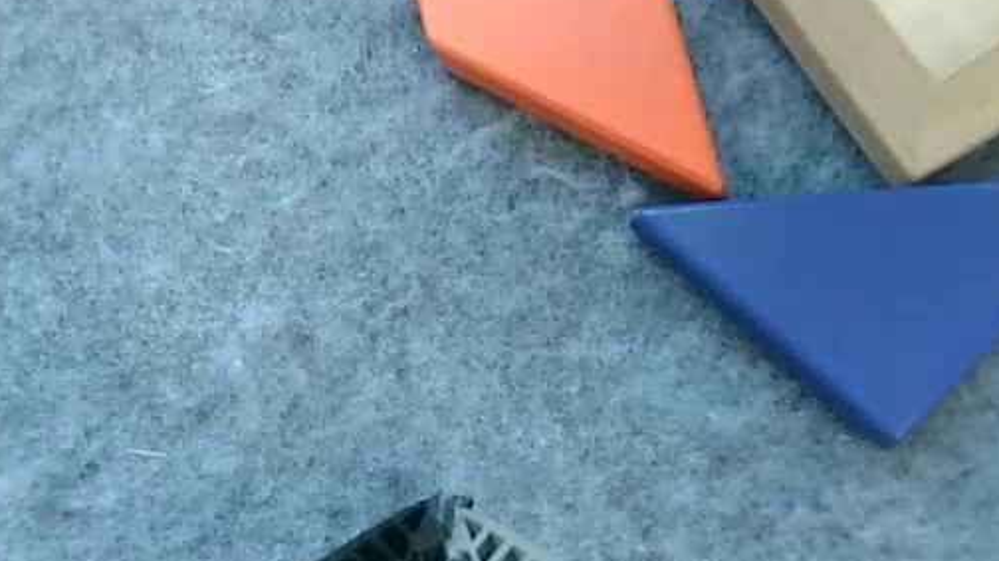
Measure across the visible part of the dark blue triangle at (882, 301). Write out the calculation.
Real size ≈ 3.4 cm
Edges: (874, 190), (893, 446)
Apparent size = √((893 - 874)² + (446 - 190)²) = 257 px
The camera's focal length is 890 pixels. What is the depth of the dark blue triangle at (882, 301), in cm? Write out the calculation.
Distance from the camera = focal length · real size / apparent size = 890 · 3.4 / 257 = 11.8 cm
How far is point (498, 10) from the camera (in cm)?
13.2
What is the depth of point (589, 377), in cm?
13.5
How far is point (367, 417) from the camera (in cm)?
14.0
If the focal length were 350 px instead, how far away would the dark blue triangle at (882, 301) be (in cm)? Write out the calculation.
Distance from the camera = focal length · real size / apparent size = 350 · 3.4 / 257 = 4.6 cm
